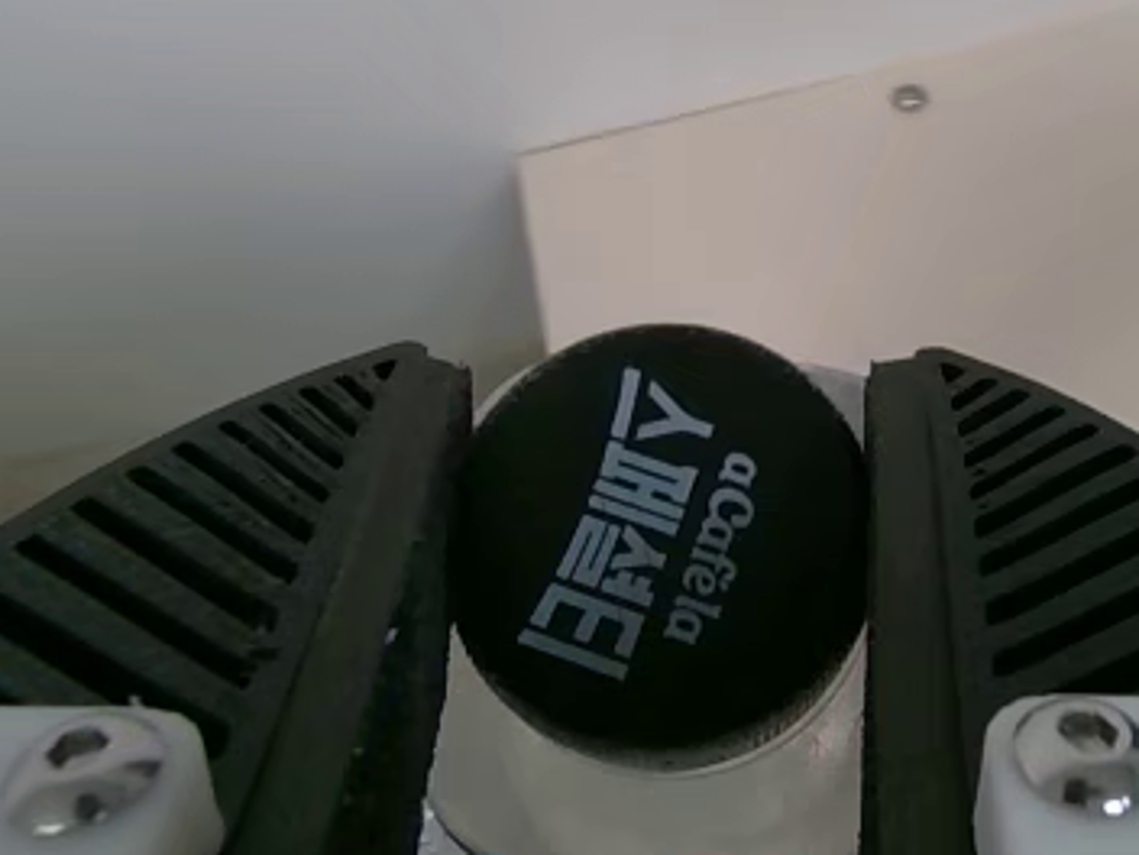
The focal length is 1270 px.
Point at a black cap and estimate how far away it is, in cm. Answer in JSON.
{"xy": [661, 526], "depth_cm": 11.1}
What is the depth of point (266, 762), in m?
0.07
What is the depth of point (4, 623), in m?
0.08
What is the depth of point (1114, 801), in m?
0.07
